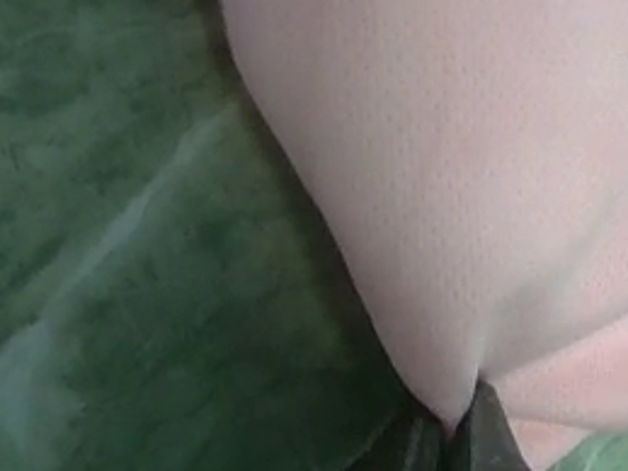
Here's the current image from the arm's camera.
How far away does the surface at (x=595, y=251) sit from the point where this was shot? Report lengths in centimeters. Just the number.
14.3
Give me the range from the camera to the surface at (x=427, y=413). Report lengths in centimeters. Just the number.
12.6
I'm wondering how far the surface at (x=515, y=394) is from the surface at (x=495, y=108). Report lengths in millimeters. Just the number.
46
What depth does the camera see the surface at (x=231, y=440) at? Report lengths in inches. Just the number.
5.4
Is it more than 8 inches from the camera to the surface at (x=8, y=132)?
no
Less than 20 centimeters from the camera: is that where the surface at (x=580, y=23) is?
yes
